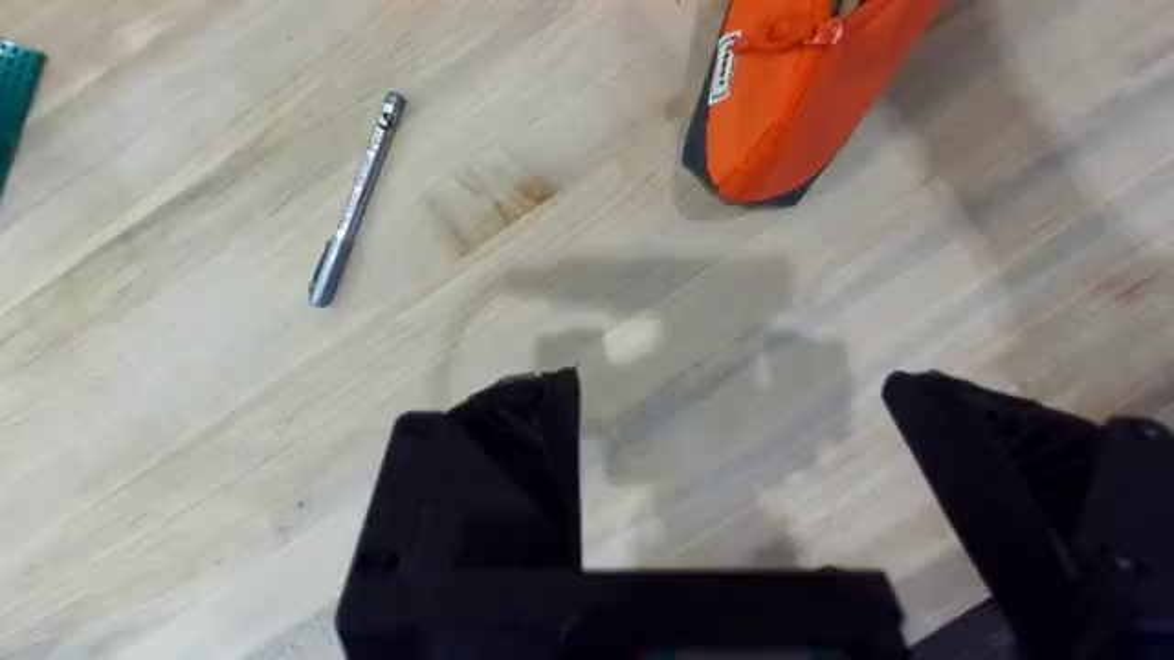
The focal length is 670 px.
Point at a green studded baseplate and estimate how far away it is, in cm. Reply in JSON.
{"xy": [26, 76], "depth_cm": 43.3}
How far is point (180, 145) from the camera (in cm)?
43.2
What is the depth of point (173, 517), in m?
0.44
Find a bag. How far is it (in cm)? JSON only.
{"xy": [809, 57], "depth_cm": 32.3}
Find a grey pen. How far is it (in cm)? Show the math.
Location: (332, 263)
Endpoints: (316, 306), (395, 94)
Apparent span = sqrt((395 - 316)**2 + (306 - 94)**2) = 226 px
Actual span ~ 14.3 cm
Depth = focal length * actual span / apparent span = 670 * 14.3 / 226 = 42.4 cm
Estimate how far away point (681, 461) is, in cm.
42.2
